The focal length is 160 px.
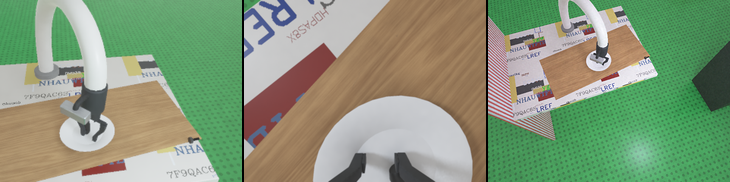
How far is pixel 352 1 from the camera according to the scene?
0.15 m

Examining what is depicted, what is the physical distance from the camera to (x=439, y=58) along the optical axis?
0.16 m

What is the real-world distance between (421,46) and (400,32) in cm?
2.6

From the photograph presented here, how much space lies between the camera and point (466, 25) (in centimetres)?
15.7

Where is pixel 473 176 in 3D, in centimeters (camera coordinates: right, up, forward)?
(12.3, -9.6, 16.8)

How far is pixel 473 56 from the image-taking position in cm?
16.0

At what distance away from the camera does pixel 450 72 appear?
0.524 ft

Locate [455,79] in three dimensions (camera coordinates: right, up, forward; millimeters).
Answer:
(96, 12, 160)

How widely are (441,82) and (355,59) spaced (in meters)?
0.09

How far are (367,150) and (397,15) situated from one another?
0.446 ft

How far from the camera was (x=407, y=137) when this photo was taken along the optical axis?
158 millimetres

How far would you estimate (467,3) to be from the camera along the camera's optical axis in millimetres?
156

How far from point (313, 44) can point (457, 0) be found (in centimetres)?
15.1

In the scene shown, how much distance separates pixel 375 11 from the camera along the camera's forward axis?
153 mm

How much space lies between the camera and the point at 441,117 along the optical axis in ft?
0.49

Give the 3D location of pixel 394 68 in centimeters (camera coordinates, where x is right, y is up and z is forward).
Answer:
(3.0, 2.3, 15.7)

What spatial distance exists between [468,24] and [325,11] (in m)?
0.14
